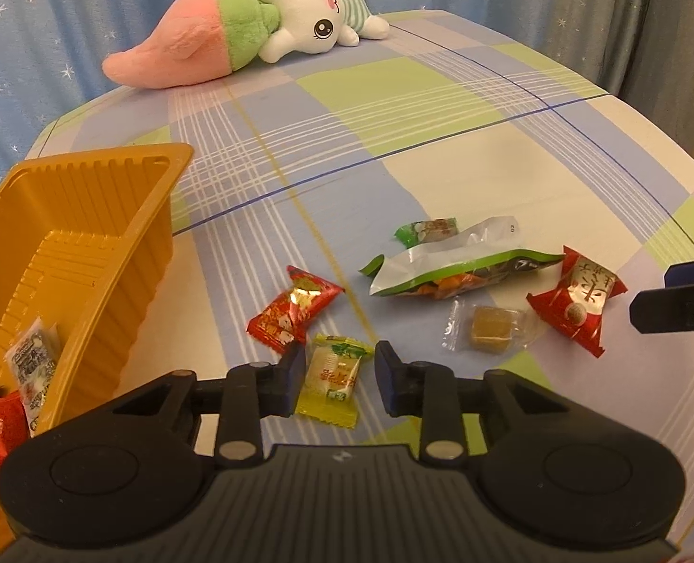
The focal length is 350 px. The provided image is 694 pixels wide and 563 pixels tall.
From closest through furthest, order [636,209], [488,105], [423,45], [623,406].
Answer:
[623,406]
[636,209]
[488,105]
[423,45]

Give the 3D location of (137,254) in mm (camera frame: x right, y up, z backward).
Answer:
(-109, 13, -160)

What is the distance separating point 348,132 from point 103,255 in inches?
8.75

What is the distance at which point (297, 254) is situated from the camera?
21.4 centimetres

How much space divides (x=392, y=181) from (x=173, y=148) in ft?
0.492

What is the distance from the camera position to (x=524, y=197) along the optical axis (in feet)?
0.759

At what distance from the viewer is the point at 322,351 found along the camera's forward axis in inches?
6.70

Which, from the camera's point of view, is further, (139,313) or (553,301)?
(139,313)

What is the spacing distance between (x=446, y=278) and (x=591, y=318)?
0.268 ft

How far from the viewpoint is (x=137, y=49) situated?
324 mm

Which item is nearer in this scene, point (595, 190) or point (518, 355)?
point (518, 355)

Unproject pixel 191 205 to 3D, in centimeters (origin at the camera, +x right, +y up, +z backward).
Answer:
(-11.7, 5.7, -24.5)

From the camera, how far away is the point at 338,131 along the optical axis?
0.283m

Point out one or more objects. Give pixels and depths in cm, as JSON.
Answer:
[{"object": "checked cloth", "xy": [446, 120], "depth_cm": 28.8}]

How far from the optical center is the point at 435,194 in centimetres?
23.6

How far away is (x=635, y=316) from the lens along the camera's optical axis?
0.380 ft

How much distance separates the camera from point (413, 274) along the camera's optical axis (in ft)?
0.575

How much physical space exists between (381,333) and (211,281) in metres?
0.106
